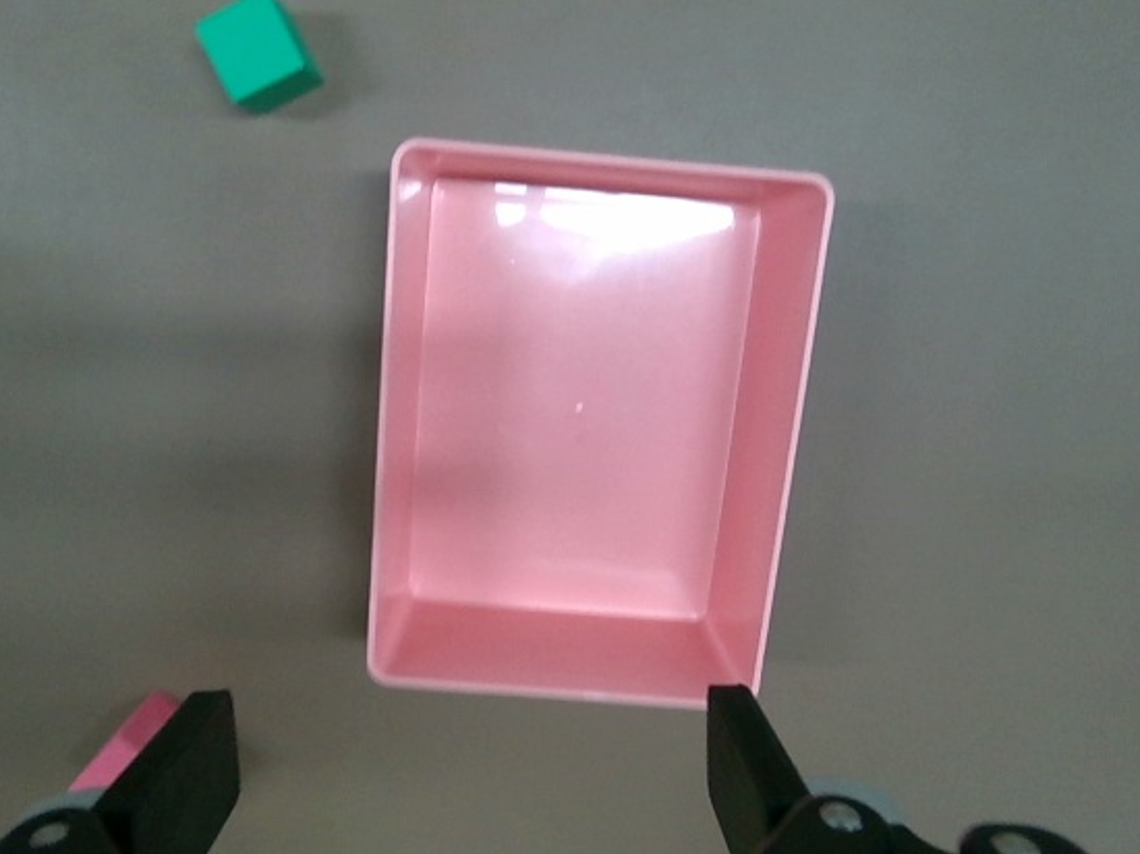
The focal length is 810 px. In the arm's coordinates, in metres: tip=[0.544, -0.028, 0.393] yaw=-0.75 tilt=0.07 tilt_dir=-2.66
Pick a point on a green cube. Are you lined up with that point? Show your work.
Green cube: at (255, 48)
Spot straight below the gripper: (517, 385)
Gap right in the picture ≈ -0.149 m
Gap up in the picture ≈ 0.210 m
Picture right, in the arm's axes = (cos(yaw), sin(yaw)) = (cos(-0.75), sin(-0.75)) = (0.732, -0.682)
Picture up, in the arm's axes = (-sin(yaw), cos(yaw)) = (0.682, 0.732)
Move = gap right × picture right + gap up × picture up = -0.149 × (0.732, -0.682) + 0.210 × (0.682, 0.732) = (0.034, 0.255) m
Goal = tip + move = (0.544, -0.028) + (0.034, 0.255) = (0.578, 0.227) m
Length of the move = √(0.034² + 0.255²) = 0.257 m
Lined up (within 0.02 m)? 0.257 ≥ 0.02, so no
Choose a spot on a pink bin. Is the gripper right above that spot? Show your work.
Pink bin: at (600, 318)
Spot straight below the gripper: (517, 385)
Gap right in the picture ≈ 0.057 m
Gap up in the picture ≈ 0.046 m
Picture right, in the arm's axes = (cos(yaw), sin(yaw)) = (cos(-0.75), sin(-0.75)) = (0.732, -0.682)
Picture up, in the arm's axes = (-sin(yaw), cos(yaw)) = (0.682, 0.732)
Move = gap right × picture right + gap up × picture up = 0.057 × (0.732, -0.682) + 0.046 × (0.682, 0.732) = (0.073, -0.005) m
Goal = tip + move = (0.544, -0.028) + (0.073, -0.005) = (0.617, -0.033) m
Length of the move = √(0.073² + (-0.005)²) = 0.073 m
Lined up (within 0.02 m)? 0.073 ≥ 0.02, so no
